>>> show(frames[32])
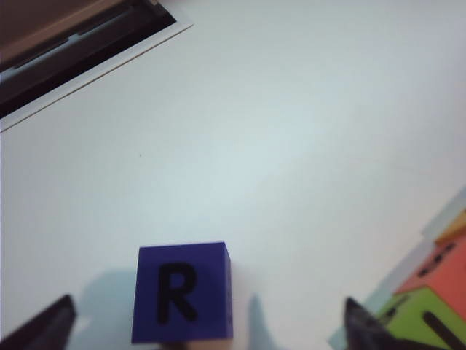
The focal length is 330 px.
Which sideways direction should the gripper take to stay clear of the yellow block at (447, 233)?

left

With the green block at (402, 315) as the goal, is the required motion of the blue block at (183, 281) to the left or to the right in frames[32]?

right

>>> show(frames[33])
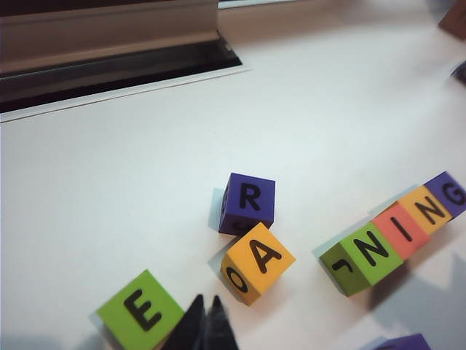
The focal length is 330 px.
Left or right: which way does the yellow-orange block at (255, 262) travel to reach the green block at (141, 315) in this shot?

left

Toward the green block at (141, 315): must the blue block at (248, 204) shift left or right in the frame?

left

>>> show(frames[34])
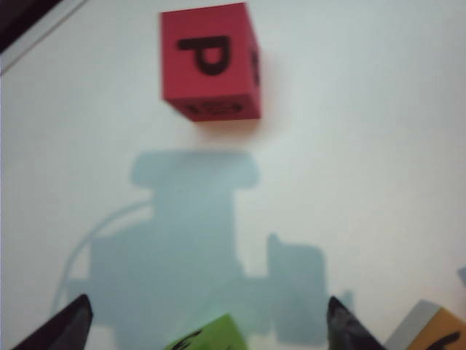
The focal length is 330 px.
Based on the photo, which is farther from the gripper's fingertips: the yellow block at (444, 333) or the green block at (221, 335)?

yellow block

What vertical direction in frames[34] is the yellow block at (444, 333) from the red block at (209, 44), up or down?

down

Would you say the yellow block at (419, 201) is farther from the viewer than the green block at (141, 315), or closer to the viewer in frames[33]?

farther

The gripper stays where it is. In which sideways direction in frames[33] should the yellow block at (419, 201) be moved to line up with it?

left

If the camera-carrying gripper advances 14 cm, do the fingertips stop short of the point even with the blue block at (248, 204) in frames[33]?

yes

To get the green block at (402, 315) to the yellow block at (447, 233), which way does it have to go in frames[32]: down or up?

up

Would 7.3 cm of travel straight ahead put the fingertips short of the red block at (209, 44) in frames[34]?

yes

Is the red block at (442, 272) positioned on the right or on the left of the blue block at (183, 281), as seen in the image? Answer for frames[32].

right

